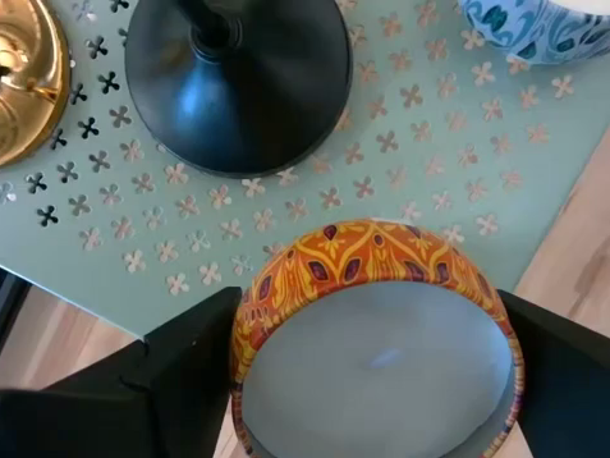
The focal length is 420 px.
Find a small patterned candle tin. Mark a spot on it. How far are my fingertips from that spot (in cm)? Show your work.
Where the fingertips would meet: pixel (365, 306), depth ≈ 11.0 cm
Small patterned candle tin: pixel (379, 371), depth ≈ 8.6 cm
Ahead = object depth - fingertip depth = 8.6 - 11.0 = -2.4 cm
Right of the fingertips ≈ 0.1 cm
Down from the fingertips ≈ 0.9 cm
Total distance = √(ahead² + right² + down²) = √((-2.4)² + 0.1² + 0.9²) = 2.6 cm
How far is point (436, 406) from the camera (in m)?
0.09
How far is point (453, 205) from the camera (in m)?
0.13
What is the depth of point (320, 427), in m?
0.09
